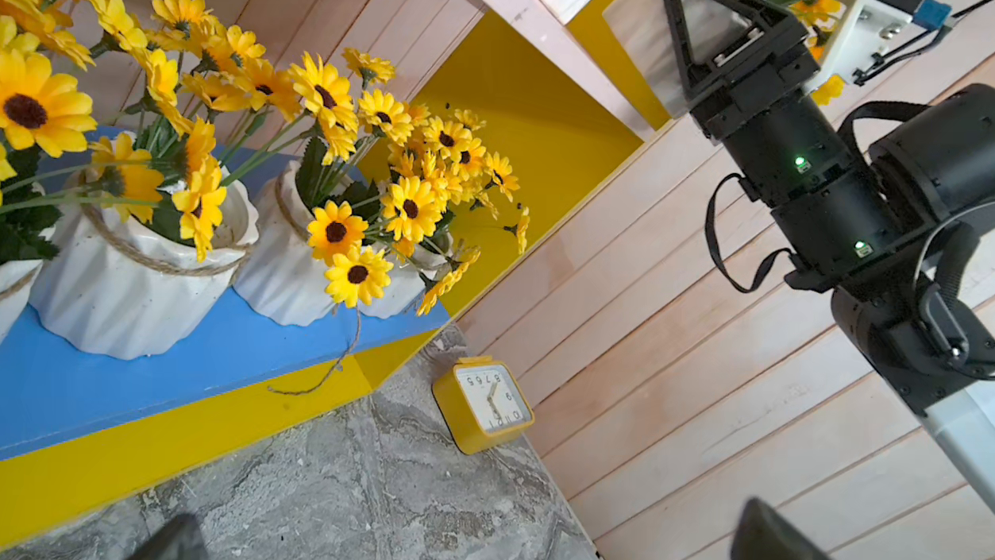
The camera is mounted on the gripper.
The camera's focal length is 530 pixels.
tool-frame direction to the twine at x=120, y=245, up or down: down
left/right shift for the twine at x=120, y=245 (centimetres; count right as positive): -15.7
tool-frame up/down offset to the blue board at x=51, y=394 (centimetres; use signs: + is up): -8.9
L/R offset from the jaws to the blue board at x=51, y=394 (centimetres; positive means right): -19.4
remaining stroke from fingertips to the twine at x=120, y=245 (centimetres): 14.9
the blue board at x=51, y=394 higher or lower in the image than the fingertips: higher
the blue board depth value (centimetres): 24.7
